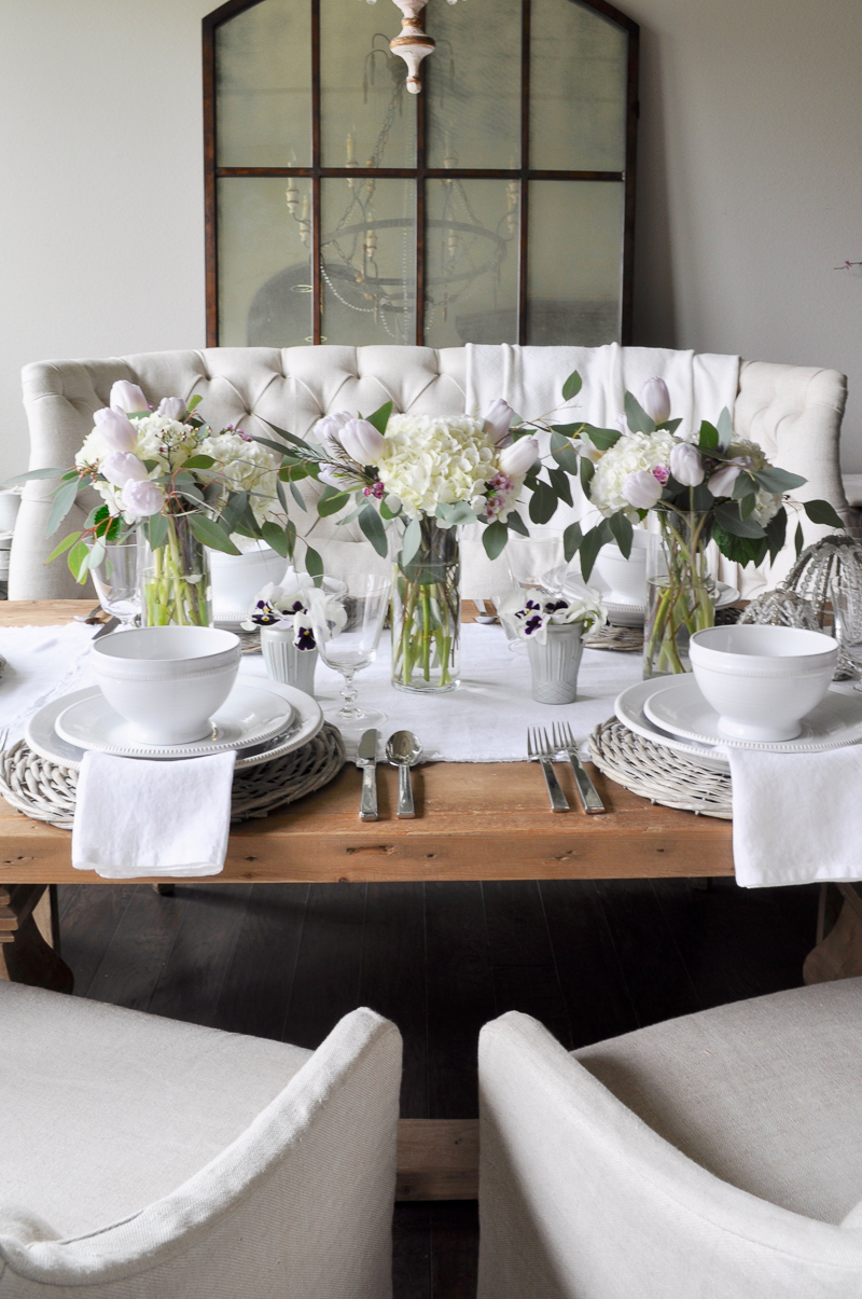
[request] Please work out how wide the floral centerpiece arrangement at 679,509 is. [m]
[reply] 0.303
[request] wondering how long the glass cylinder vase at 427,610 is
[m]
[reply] 0.196
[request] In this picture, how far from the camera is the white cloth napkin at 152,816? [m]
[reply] 1.385
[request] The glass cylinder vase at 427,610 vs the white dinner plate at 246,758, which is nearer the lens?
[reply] white dinner plate
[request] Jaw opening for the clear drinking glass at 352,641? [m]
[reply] 0.069
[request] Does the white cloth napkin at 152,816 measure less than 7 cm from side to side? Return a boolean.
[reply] False
